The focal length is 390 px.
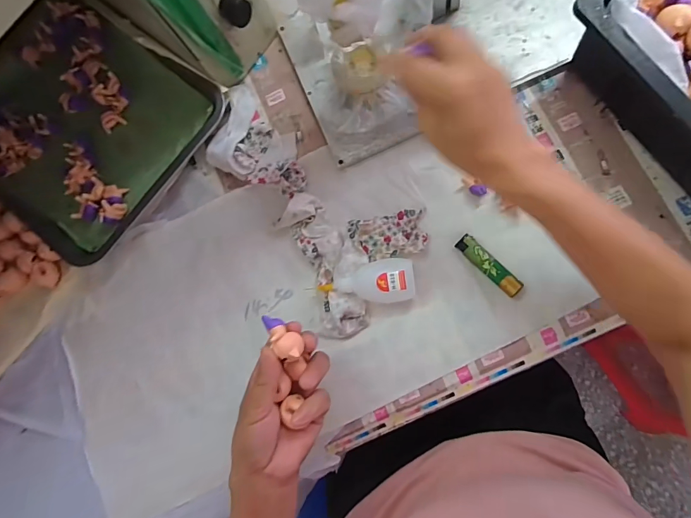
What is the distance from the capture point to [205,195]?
49.0 cm

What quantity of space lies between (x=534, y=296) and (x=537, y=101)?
0.219 meters

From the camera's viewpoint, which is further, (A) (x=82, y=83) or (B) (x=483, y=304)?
(A) (x=82, y=83)

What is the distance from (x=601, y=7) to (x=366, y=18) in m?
0.211

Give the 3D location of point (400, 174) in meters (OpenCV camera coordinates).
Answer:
(0.064, -0.097, 0.447)

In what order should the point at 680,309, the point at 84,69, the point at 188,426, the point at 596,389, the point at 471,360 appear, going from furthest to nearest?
the point at 596,389 → the point at 84,69 → the point at 188,426 → the point at 471,360 → the point at 680,309

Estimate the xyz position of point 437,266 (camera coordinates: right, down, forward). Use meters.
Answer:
(0.101, 0.008, 0.422)

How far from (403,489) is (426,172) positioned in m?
0.356

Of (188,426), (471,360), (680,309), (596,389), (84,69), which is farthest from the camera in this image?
(596,389)

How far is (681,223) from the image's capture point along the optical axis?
0.380m

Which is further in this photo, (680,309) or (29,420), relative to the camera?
(29,420)

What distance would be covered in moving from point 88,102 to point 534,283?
1.925 ft

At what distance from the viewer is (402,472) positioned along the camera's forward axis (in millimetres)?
462

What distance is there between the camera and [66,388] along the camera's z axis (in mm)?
487

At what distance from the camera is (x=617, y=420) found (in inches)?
37.23

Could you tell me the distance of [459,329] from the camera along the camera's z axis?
410 mm

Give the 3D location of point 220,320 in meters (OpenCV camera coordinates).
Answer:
(-0.142, 0.071, 0.466)

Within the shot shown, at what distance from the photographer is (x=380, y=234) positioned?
1.415 feet

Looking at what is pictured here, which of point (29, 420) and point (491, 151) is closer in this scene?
point (491, 151)

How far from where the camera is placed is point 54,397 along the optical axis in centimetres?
48.5

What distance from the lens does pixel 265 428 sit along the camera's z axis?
335 mm

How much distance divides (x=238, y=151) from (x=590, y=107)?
0.400 m
